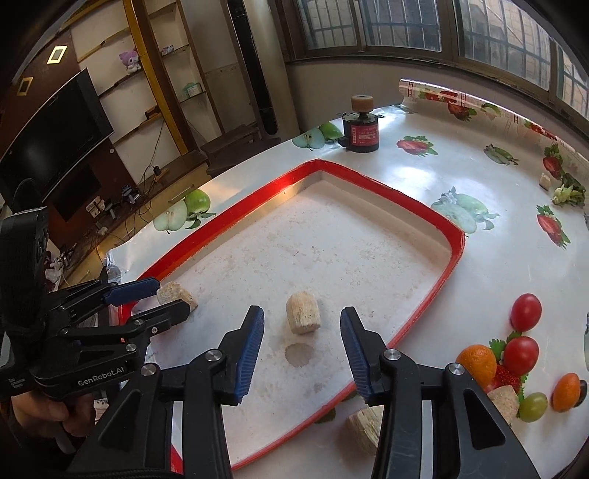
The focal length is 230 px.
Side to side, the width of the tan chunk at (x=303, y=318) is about 2 centimeters.
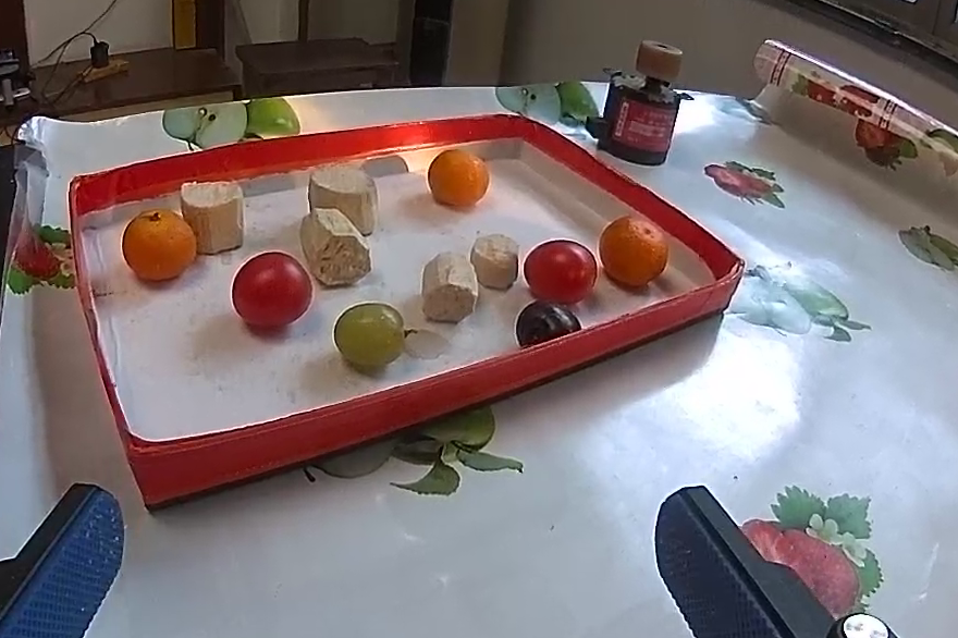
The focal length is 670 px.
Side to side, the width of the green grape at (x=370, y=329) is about 3 centimeters.
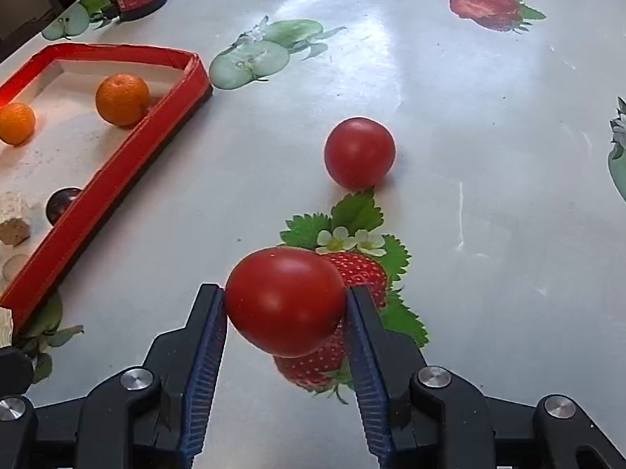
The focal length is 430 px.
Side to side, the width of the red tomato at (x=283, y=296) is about 3 centimeters.
